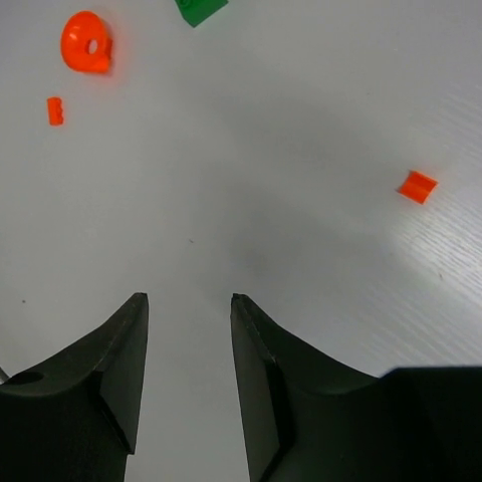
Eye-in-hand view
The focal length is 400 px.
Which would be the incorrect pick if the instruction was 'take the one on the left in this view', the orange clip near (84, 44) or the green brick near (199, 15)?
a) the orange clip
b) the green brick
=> b
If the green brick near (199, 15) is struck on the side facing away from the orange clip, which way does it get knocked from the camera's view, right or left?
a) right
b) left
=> b
